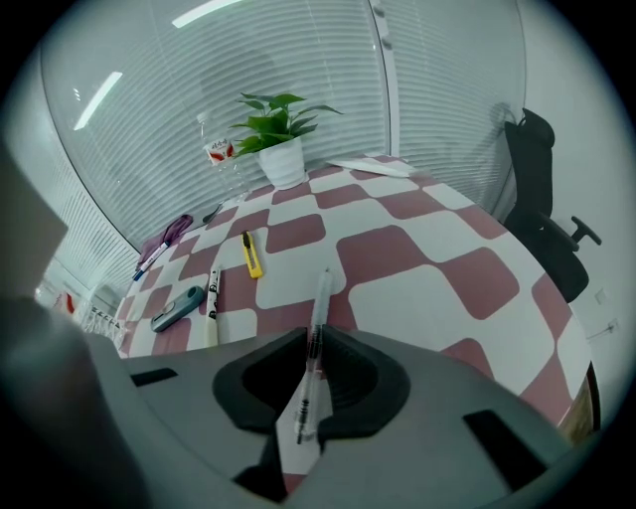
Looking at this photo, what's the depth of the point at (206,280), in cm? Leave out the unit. 18.2
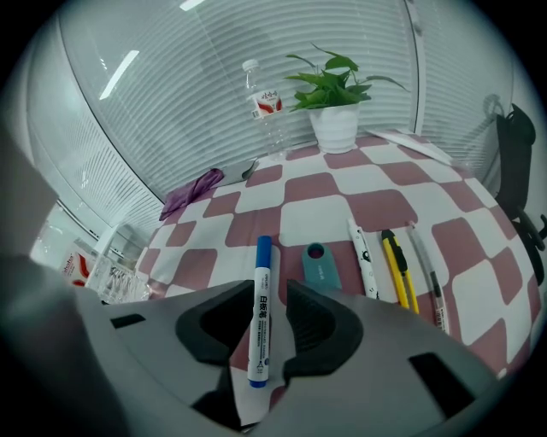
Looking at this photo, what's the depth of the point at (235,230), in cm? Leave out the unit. 19.4
